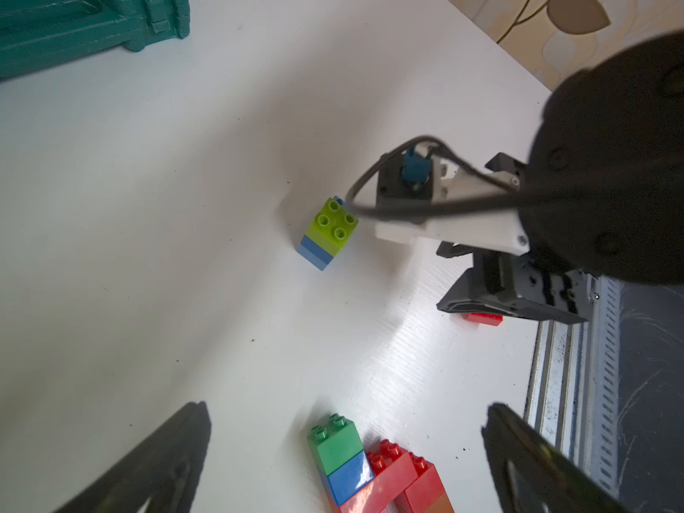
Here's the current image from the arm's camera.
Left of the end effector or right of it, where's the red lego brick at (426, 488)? right
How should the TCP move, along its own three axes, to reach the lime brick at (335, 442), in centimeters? left 0.8cm; down 11.6cm; forward 6.4cm
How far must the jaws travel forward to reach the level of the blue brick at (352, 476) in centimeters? 5.2cm
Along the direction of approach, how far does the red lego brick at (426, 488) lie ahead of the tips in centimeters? 5.7cm
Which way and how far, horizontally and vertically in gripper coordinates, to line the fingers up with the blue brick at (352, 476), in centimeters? right 0.4cm; down 13.3cm
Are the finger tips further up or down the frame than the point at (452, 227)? down
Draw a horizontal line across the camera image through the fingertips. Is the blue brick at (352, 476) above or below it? below
